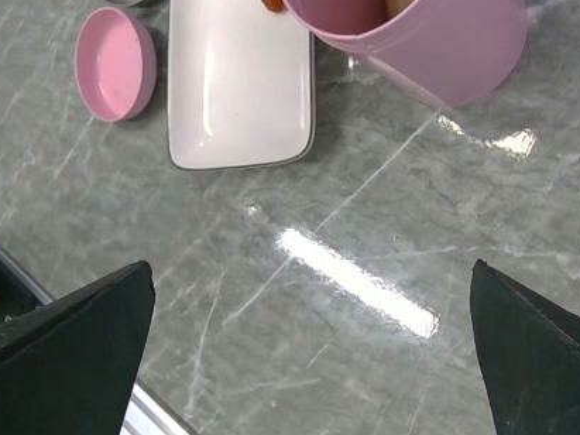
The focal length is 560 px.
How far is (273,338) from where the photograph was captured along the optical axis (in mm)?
478

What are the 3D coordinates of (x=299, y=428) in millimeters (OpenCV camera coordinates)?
(9, 174, 460)

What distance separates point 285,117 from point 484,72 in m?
0.17

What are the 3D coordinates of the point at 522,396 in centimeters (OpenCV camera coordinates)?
(4.5, 3.5, 10.5)

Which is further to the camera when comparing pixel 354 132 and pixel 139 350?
pixel 354 132

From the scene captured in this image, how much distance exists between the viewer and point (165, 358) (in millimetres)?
547

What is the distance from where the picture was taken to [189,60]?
517 mm

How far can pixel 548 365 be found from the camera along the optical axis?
9.3cm

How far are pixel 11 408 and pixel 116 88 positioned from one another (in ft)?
1.81

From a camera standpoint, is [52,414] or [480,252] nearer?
[52,414]

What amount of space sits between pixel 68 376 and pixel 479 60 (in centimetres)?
30.3

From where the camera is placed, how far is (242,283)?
19.65 inches

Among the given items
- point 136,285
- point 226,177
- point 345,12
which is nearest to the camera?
point 136,285

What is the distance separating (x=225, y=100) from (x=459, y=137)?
21.6cm

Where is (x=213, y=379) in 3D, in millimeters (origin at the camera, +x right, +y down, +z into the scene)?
(-69, 147, 513)

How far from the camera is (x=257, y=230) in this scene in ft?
1.61

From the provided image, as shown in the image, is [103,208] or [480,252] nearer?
[480,252]

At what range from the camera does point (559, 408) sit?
88 mm

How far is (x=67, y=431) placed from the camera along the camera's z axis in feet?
0.35

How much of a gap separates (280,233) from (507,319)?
0.37 metres

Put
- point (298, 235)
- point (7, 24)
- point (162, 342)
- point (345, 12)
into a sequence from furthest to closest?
point (7, 24) → point (162, 342) → point (298, 235) → point (345, 12)

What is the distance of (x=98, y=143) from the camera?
617 millimetres

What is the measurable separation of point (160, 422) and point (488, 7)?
463 millimetres
